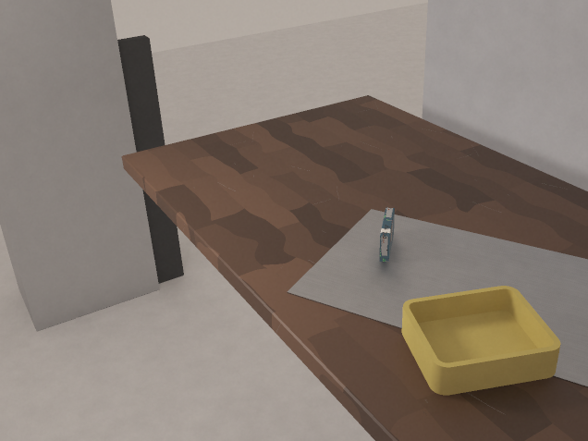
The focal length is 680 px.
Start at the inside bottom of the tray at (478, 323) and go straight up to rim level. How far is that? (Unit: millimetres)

29 millimeters

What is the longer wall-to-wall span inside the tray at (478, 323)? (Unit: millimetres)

120 millimeters

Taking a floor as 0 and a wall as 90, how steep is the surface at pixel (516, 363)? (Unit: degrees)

90 degrees

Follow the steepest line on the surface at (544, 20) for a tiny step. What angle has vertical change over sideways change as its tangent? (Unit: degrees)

90 degrees

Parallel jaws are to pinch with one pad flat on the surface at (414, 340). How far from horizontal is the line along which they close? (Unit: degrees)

1 degree

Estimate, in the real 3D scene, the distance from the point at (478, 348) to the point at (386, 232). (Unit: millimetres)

206 millimeters

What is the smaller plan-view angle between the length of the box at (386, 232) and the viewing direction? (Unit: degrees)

13 degrees

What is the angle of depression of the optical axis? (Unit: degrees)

29 degrees

